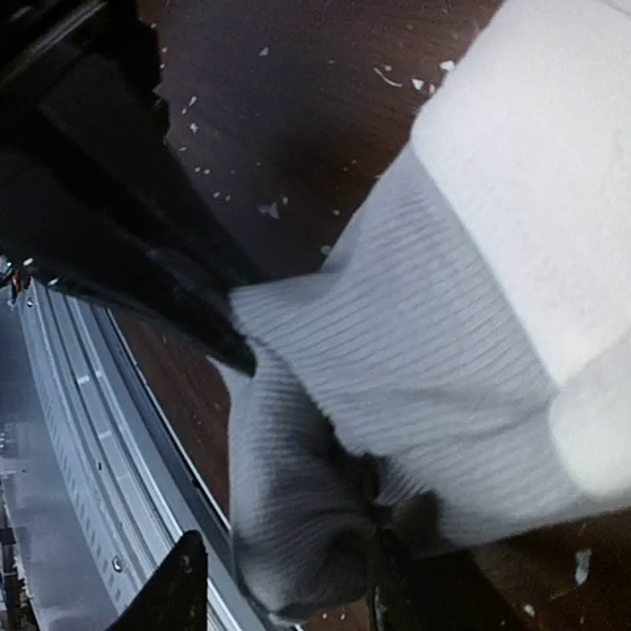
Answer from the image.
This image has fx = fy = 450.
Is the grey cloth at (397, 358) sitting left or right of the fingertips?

right

